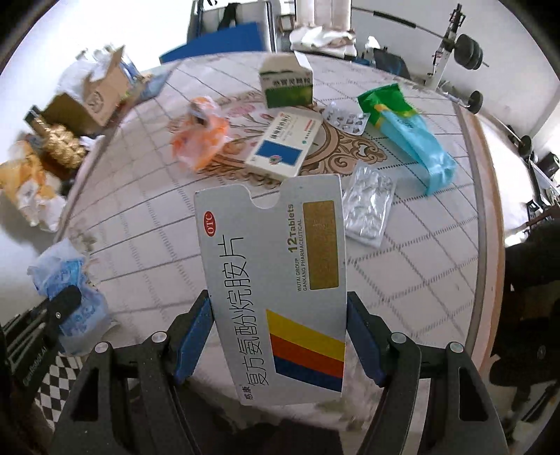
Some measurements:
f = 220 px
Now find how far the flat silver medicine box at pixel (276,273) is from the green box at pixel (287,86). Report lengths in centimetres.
32.2cm.
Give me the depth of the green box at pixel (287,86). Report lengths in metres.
0.288m.
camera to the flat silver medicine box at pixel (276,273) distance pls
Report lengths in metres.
0.104m.
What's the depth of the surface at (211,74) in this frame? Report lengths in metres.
0.403m.
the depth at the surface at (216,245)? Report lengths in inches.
4.1in.
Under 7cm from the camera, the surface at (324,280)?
No.
